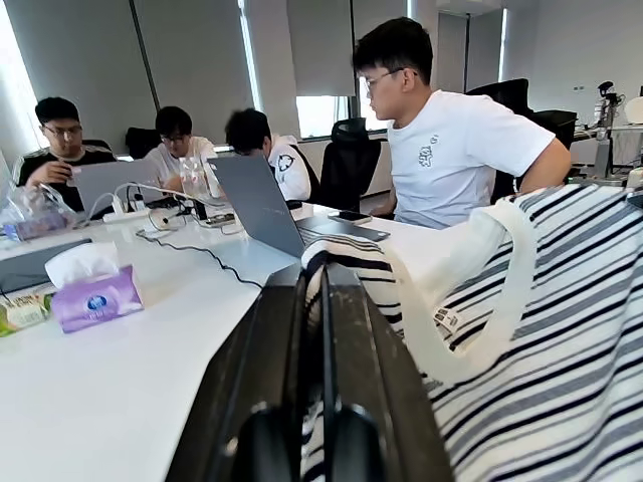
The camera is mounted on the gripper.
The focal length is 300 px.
range to the purple tissue box at pixel (95, 299):
48 cm.
breadth of the white tissue at pixel (83, 263):
6 cm.
sensor-to-cream collar at pixel (506, 290) distance:
15 cm.
